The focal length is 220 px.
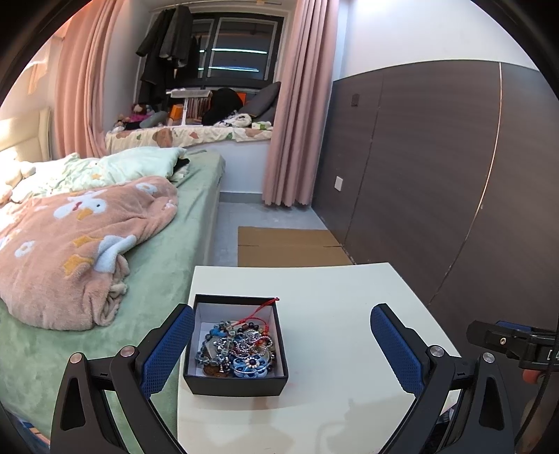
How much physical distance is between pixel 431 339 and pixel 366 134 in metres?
1.152

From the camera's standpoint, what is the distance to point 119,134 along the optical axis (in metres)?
1.270

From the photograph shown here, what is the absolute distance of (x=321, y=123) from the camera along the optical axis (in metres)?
1.486

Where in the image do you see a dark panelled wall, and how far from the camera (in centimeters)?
[436,175], 64.0 centimeters

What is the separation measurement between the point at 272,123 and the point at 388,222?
1.231m

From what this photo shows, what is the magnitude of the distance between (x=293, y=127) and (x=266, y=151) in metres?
0.316

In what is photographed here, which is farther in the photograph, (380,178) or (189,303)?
(380,178)

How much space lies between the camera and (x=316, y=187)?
71.81 inches

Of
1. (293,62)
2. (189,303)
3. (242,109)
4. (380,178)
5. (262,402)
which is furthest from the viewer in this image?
(242,109)

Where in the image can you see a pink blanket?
[80,244]

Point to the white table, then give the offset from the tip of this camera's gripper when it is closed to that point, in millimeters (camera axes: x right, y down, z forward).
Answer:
[332, 314], offset (84, 83, 203)

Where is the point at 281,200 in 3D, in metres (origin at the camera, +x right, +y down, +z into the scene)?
(-0.001, -0.347, 1.730)

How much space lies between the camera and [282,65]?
5.861ft

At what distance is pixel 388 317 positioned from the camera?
87 mm

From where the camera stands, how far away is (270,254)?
1239 millimetres

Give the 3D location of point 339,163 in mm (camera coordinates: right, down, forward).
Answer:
(414, -561, 1413)

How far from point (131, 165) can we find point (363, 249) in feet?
4.015

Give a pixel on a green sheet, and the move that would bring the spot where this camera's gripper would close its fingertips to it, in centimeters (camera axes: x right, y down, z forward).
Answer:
[167,279], offset (-20.4, 3.2, 21.6)

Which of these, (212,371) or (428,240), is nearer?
(212,371)

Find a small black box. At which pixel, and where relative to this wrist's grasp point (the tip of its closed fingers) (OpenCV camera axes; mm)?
[237,384], offset (-43, 105, 46)

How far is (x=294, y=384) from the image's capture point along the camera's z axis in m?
0.223

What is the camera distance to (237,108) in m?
1.834
